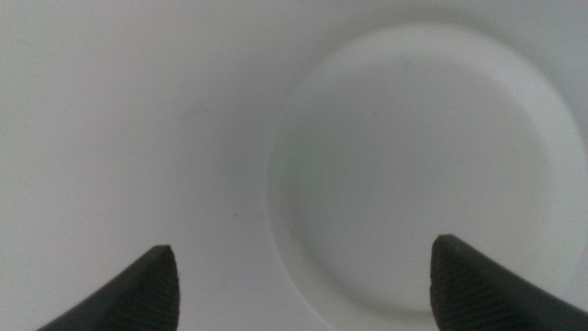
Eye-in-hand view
### What depth would a depth sensor at the camera report for the spot at (417,314)? In cm, please. Number only.
23.5

### What is the distance between the camera and the spot at (79,81)? In cm, please. Number only.
23.3

### Is the spot at (257,42) more distant from the camera than 13 centimetres? Yes or no?
Yes.

### Compute the depth of the spot at (272,239) in camera coordinates. In cm, please. Number only.
23.4

### From this vantage point, how far off is the spot at (127,151)? In cm, please. Number only.
23.2

